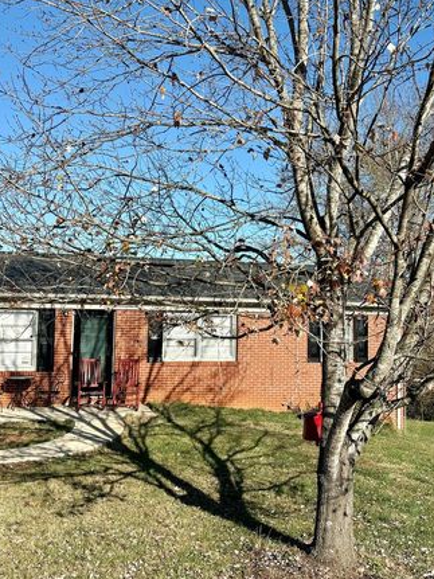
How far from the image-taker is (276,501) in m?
8.54

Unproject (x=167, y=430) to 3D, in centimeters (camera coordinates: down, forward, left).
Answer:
(274, 1247, 97)

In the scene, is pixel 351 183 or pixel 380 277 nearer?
pixel 351 183

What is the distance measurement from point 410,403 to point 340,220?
98.8 inches

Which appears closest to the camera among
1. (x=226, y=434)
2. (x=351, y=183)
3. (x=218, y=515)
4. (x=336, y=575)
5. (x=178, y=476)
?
(x=351, y=183)

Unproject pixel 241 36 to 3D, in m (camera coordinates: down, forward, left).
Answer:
(-2.00, 5.03, -0.19)

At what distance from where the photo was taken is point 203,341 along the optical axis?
15625 millimetres

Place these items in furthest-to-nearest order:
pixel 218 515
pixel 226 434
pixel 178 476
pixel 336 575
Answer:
pixel 226 434 > pixel 178 476 > pixel 218 515 > pixel 336 575

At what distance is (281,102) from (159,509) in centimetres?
542

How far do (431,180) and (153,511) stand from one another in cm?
532

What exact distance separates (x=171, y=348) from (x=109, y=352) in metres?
1.60

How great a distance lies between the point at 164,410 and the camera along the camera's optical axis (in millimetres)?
14609

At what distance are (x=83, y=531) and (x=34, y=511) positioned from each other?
95 centimetres

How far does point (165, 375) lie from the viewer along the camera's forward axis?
15.7 m

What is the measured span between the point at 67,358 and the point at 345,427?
35.1 feet

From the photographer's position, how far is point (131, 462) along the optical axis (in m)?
10.1

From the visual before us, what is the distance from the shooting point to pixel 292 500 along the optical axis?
28.5 ft

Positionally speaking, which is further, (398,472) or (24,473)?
(398,472)

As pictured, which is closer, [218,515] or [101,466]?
[218,515]

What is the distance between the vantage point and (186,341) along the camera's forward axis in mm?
15608

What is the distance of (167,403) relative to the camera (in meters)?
15.5

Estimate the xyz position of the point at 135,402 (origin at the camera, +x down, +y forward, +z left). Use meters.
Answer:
(2.66, 15.14, 1.93)

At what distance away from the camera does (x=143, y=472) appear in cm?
958
